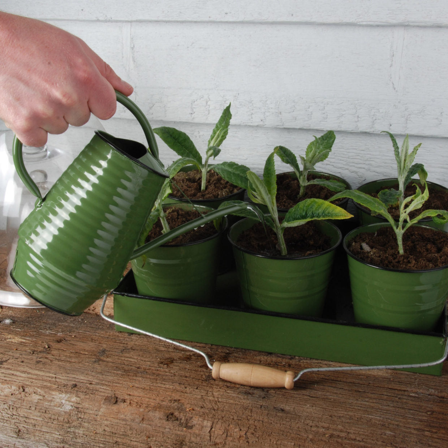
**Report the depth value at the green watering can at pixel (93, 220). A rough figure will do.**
56cm.

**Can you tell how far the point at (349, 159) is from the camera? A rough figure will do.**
88cm.

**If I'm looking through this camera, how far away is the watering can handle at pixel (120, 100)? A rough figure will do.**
57cm.

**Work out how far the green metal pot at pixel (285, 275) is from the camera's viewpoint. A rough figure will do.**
67cm.

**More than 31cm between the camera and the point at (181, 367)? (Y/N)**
Y.

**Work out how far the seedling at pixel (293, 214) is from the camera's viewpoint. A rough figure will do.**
66cm.

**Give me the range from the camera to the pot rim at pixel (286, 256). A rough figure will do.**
67cm.

